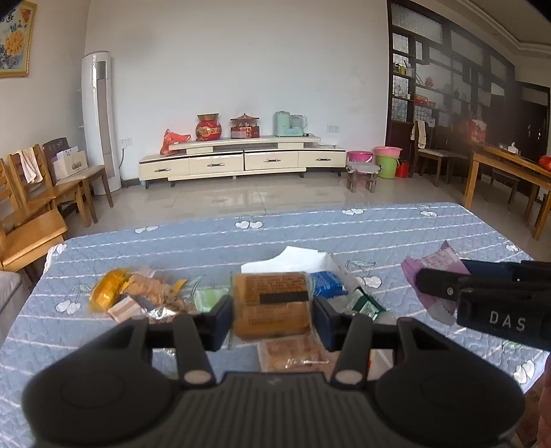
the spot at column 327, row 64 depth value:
235 centimeters
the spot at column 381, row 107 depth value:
267 centimeters
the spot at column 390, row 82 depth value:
251 centimeters
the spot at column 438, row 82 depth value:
256 centimeters
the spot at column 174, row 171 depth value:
245 centimeters
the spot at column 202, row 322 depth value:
10 centimeters
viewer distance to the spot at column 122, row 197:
232 centimeters
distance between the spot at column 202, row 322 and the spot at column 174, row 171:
268 centimeters
